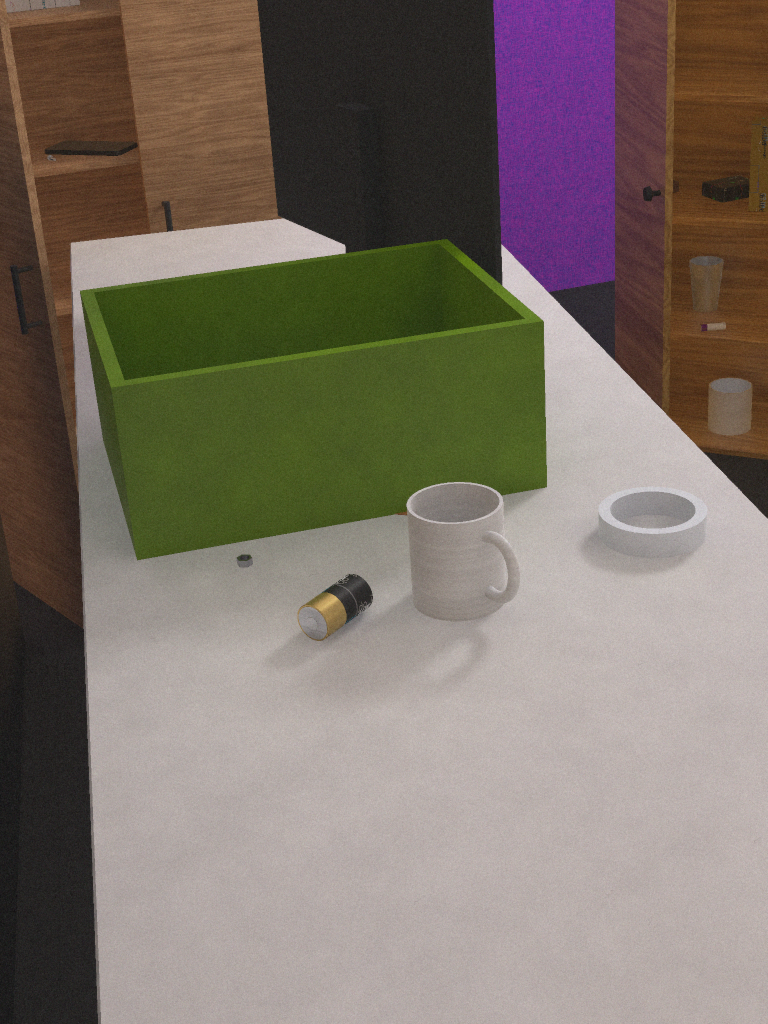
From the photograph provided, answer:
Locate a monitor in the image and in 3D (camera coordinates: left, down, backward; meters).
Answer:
(385, 121), at (-0.002, -0.454, -1.806)

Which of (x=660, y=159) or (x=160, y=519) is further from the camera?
(x=660, y=159)

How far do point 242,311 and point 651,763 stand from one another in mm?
765

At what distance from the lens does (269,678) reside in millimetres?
1228

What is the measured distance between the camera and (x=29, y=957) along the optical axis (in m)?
1.985

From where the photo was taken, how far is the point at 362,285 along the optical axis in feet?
5.517

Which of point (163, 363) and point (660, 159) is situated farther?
point (660, 159)

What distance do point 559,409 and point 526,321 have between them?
262 mm

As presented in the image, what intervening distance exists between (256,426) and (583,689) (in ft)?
1.332

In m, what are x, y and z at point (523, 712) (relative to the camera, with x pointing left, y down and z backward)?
(-0.104, 0.150, -1.162)

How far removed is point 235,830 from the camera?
105.5cm

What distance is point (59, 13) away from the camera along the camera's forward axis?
8.427ft

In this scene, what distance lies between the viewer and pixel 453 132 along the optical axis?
5.533ft

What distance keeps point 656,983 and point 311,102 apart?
1.338 meters

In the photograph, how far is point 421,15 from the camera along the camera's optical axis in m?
1.678

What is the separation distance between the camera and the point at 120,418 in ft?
4.485

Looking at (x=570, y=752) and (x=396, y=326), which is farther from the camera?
(x=396, y=326)

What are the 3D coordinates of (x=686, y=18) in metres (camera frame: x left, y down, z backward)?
(-0.611, -0.997, -3.143)
